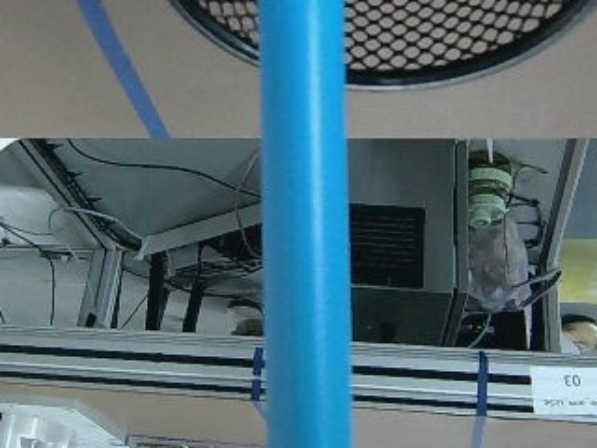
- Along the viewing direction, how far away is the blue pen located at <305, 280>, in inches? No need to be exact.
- 6 inches
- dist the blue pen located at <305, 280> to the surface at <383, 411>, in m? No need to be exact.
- 0.87 meters
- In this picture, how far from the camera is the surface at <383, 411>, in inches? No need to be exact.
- 39 inches
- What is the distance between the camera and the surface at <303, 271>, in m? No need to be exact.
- 0.14 meters
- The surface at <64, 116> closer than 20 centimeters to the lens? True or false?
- False
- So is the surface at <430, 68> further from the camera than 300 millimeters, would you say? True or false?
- False
